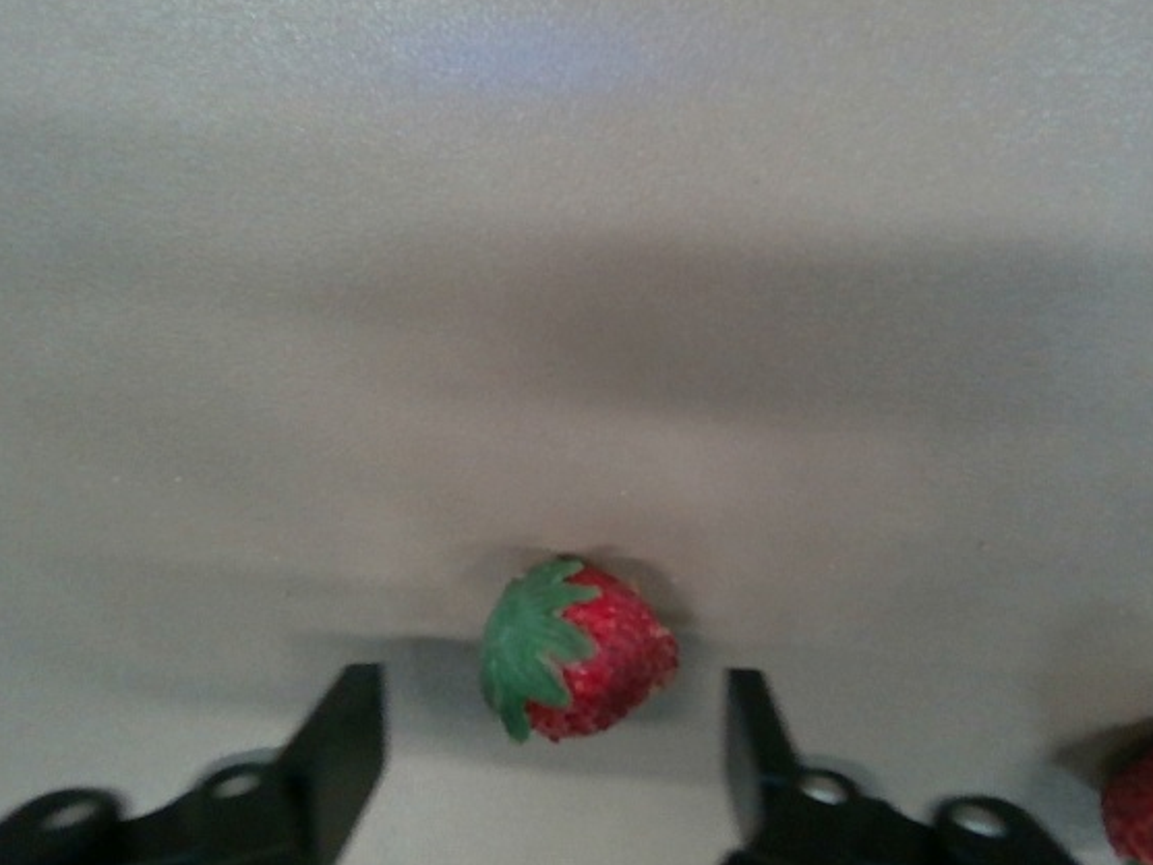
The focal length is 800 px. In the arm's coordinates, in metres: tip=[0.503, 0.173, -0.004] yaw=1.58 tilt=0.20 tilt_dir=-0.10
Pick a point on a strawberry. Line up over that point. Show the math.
Strawberry: pixel (578, 650)
Where the gripper would land: (561, 695)
Error right in the image ≈ 0.005 m
Error up in the image ≈ 0.027 m
Image right, in the arm's axes = (cos(yaw), sin(yaw)) = (cos(1.58), sin(1.58)) = (-0.009, 1.000)
Image up, in the arm's axes = (-sin(yaw), cos(yaw)) = (-1.000, -0.009)
Move = error right × image right + error up × image up = 0.005 × (-0.009, 1.000) + 0.027 × (-1.000, -0.009) = (-0.027, 0.005) m
New position = tip + move = (0.503, 0.173) + (-0.027, 0.005) = (0.476, 0.178) m
Length of the move = √((-0.027)² + 0.005²) = 0.027 m
Already lined up (within 0.02 m)? 0.027 ≥ 0.02, so no
